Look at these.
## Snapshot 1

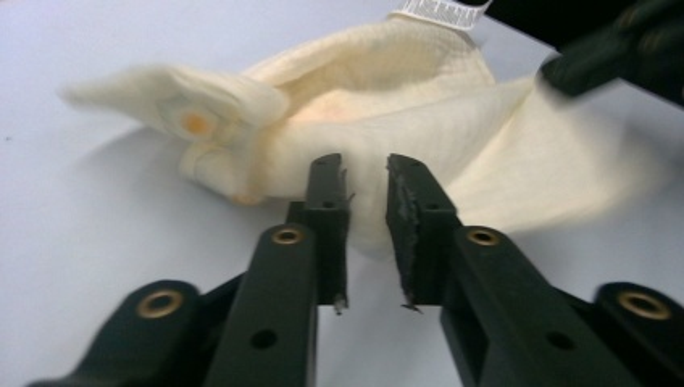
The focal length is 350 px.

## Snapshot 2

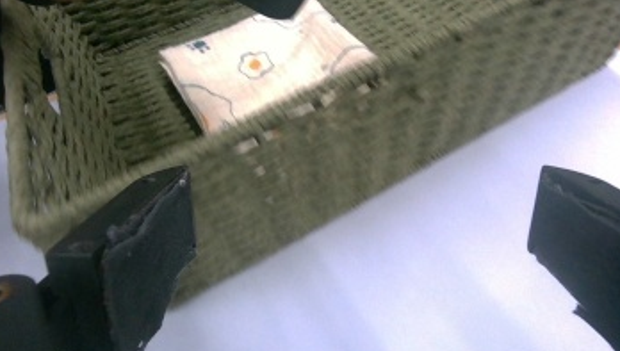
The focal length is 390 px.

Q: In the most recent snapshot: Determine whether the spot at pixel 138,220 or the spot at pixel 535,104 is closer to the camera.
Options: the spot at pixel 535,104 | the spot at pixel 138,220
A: the spot at pixel 138,220
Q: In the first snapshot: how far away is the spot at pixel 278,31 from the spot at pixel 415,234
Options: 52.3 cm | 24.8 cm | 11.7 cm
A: 24.8 cm
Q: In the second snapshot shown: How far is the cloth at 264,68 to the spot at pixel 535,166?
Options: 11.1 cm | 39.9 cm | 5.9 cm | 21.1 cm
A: 21.1 cm
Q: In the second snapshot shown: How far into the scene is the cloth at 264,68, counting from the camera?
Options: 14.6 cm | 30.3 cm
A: 30.3 cm
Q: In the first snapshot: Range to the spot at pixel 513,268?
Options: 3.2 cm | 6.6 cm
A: 6.6 cm
